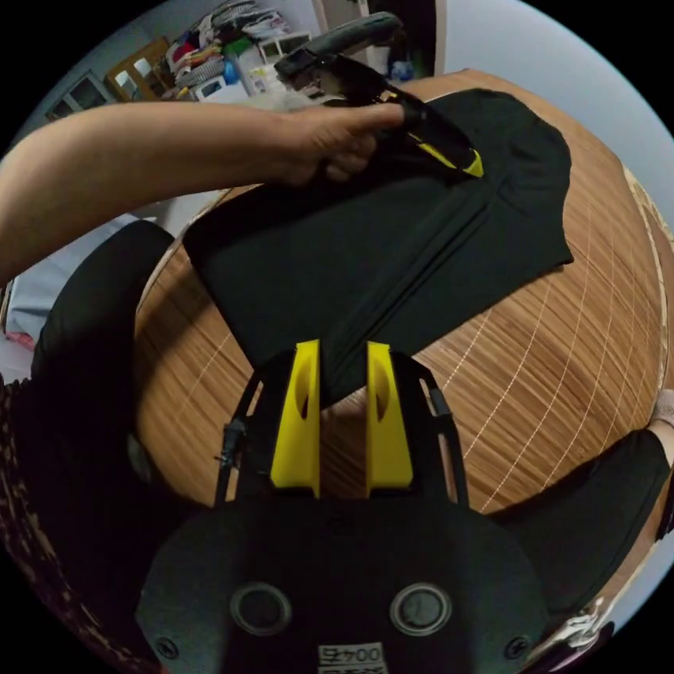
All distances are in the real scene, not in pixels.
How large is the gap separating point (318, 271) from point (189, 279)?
0.211 meters

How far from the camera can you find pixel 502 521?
15.3cm

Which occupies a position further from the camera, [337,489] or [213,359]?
[213,359]

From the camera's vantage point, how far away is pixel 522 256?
20.9cm

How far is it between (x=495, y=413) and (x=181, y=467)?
411 mm

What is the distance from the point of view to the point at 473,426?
7.51 inches

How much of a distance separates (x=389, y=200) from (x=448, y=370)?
0.207 metres

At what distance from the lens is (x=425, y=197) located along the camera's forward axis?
22.6cm

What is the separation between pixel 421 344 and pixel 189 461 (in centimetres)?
33.2

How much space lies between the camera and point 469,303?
0.212 metres

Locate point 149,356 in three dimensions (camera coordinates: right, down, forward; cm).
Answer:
(-29.9, 2.4, 27.3)

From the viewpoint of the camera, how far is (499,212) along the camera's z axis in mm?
223

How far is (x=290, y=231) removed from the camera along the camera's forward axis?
239mm

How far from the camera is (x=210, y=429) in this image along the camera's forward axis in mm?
232

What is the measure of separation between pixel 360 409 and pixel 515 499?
228 millimetres

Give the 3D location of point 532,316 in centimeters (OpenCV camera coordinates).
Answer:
(23.7, -3.0, 20.2)

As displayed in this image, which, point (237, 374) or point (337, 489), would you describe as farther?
point (237, 374)

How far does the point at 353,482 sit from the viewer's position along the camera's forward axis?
7.68 inches

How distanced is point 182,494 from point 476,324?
45.7 centimetres

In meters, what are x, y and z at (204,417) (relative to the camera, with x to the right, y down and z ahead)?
(-0.168, 0.097, 0.236)

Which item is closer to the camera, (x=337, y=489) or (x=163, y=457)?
(x=337, y=489)
